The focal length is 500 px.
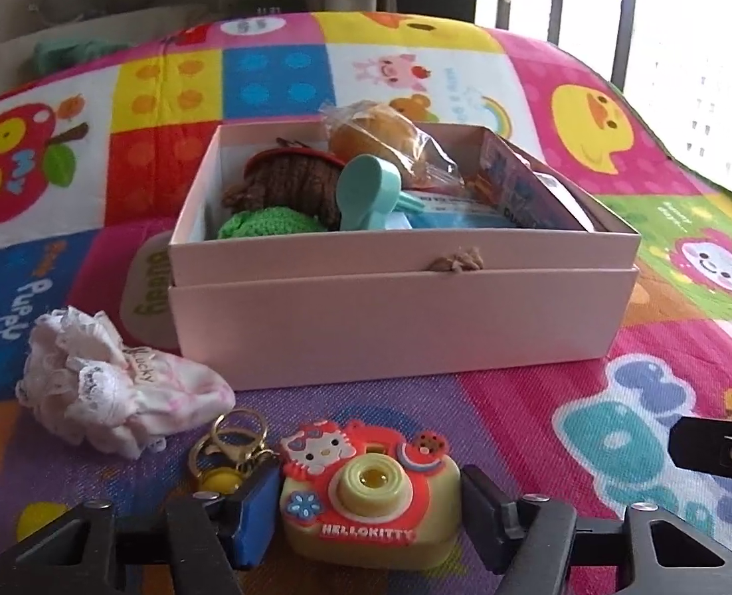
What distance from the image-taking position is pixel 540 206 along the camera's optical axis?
23.3 centimetres

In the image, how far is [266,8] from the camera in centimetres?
92.9

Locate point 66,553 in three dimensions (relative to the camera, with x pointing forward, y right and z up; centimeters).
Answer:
(7.0, -5.5, -4.5)

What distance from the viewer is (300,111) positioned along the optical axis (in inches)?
15.99

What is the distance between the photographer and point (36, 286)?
0.265 meters

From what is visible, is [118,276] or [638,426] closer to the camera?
[638,426]

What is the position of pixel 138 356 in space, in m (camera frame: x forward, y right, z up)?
(0.158, -0.079, -0.019)

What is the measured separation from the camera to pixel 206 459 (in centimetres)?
16.2

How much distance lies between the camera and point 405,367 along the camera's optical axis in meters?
0.204

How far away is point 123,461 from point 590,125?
0.525m

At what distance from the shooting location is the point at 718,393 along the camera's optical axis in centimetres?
20.5

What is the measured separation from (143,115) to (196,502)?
1.249 feet

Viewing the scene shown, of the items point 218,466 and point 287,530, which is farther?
point 218,466

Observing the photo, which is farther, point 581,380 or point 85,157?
point 85,157

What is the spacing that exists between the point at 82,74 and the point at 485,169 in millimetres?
386

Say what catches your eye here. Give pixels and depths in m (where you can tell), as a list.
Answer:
- open pink box [400,316]: 0.190 m
- yellow bell [220,481]
- crumpled white lacy cloth [101,382]: 0.129 m

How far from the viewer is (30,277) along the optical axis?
274 millimetres

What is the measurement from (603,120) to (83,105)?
1.727 feet
